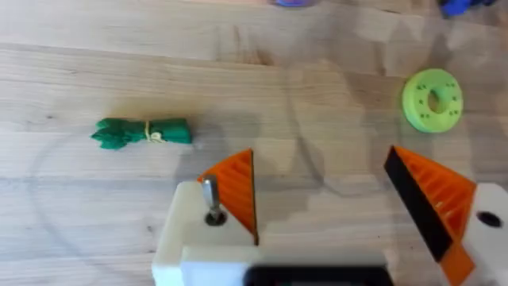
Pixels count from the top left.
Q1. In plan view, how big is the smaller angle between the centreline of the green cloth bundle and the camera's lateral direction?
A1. about 1 degree

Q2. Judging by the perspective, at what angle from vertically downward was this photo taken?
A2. about 14 degrees

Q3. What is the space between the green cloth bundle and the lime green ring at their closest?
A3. about 29.3 centimeters

